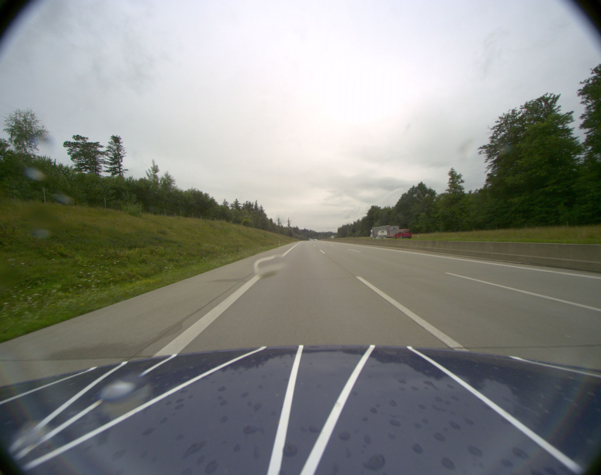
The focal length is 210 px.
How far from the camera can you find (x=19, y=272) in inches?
284

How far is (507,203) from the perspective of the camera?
49191 mm

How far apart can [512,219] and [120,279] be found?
66.8 metres

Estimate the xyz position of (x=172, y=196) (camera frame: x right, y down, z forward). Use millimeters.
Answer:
(-31184, -10510, 50901)

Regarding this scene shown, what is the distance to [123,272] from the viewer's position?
10.3m

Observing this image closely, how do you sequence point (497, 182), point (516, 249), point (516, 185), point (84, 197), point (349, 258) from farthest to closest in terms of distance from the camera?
1. point (497, 182)
2. point (516, 185)
3. point (84, 197)
4. point (349, 258)
5. point (516, 249)

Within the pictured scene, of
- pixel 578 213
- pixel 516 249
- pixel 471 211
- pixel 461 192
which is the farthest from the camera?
pixel 461 192

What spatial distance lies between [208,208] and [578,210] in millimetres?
83873

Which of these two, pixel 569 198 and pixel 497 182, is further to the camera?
pixel 497 182

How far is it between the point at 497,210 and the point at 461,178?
84.2 ft

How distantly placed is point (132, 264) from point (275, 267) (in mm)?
7434

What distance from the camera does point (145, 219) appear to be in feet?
79.7

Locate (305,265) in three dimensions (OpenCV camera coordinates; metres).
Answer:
(0.25, 1.51, 12.26)

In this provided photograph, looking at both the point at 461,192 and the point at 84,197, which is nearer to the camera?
the point at 84,197

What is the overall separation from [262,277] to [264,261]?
6.23 meters

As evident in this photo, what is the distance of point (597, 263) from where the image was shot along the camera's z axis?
7650 mm

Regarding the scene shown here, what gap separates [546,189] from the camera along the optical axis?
1567 inches

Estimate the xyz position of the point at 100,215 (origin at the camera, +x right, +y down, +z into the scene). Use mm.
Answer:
(-18183, -2232, 19054)

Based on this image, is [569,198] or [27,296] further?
[569,198]

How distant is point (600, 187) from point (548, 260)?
44.8 m

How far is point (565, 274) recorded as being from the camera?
25.3ft

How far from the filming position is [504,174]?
1993 inches

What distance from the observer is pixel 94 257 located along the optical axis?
10694 mm
